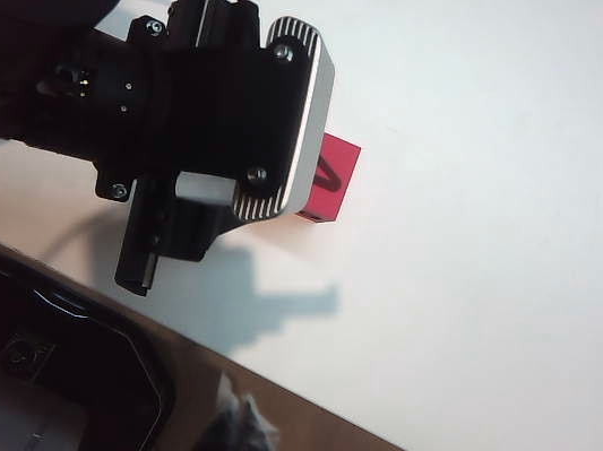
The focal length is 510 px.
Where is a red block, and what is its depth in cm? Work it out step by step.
Location: (338, 154)
Endpoints: (315, 221), (343, 140)
Apparent size = √((343 − 315)² + (221 − 140)²) = 86 px
True size ≈ 5.4 cm
Depth = focal length × true size / apparent size = 510 × 5.4 / 86 = 32.0 cm
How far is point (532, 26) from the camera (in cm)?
40.4
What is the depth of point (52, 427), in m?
0.841
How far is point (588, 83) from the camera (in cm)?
41.1
